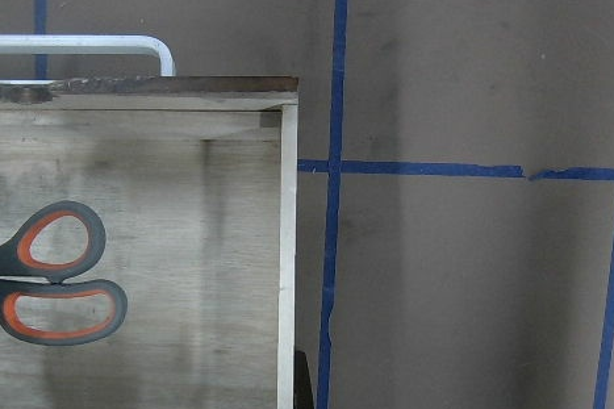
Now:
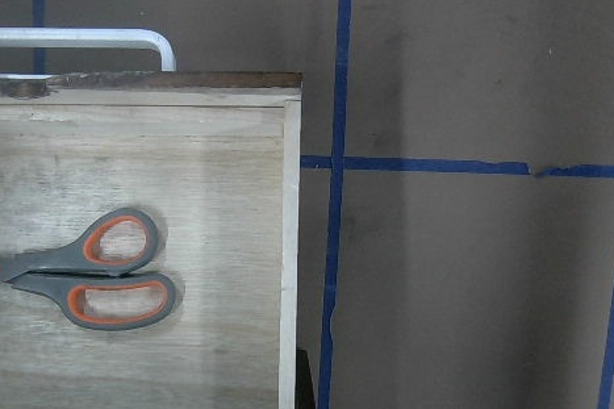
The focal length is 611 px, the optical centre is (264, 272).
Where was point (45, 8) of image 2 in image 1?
[47, 16]
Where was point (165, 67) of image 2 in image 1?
[164, 72]
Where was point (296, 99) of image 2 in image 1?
[293, 103]
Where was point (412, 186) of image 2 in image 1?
[408, 189]
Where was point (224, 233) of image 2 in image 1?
[223, 235]
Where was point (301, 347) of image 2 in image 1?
[300, 348]
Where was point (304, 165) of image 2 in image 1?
[302, 168]
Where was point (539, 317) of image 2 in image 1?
[535, 318]
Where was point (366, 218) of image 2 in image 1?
[363, 221]
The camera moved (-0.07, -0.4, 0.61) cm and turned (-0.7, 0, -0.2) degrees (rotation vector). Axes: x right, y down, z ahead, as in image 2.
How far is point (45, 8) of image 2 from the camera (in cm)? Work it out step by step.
Same point in image 1: (47, 16)
Lens distortion: small
With the camera's turn undone = (47, 16) rotated by (0.7, 0, 0.2) degrees = (47, 6)
Shift in x = 47 - 45 = 2 px, too small to triangulate
Estimated depth ≈ 47.9 cm
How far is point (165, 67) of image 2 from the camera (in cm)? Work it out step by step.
Same point in image 1: (164, 72)
Lens distortion: small
With the camera's turn undone = (164, 72) rotated by (0.7, 0, 0.2) degrees = (164, 63)
Shift in y = 63 - 67 = -4 px, too small to triangulate
Estimated depth ≈ 36.2 cm
